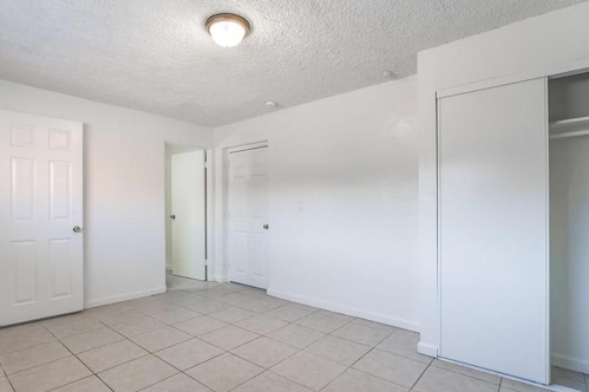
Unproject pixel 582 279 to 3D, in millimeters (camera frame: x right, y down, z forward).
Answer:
(2096, 626, 2467)

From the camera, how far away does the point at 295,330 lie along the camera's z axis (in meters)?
2.98

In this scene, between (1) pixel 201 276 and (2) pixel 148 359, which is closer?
(2) pixel 148 359

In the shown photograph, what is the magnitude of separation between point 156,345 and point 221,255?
234 cm

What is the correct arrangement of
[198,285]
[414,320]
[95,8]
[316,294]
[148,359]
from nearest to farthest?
[95,8] < [148,359] < [414,320] < [316,294] < [198,285]

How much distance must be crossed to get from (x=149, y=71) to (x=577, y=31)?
3.21 m

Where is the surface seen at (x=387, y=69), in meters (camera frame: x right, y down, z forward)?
(0.83, -1.16, 3.00)

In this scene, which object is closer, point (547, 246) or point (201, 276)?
point (547, 246)

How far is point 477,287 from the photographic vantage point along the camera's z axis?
2402 millimetres

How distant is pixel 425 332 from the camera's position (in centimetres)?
259

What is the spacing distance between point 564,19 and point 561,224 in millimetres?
1429

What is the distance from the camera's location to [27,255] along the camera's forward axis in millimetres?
2893

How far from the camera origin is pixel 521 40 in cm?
236

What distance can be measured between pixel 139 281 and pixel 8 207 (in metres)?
1.69

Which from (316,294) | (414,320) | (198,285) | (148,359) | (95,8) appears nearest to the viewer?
(95,8)

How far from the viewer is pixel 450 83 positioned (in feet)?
8.50

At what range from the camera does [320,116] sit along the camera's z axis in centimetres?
378

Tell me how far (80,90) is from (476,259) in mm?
4102

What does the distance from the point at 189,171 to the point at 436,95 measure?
12.5ft

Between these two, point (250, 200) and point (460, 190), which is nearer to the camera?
point (460, 190)

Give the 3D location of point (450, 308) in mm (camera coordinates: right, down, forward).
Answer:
(1192, 888, 2489)

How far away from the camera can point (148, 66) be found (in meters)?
2.72

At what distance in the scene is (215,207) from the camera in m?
4.87
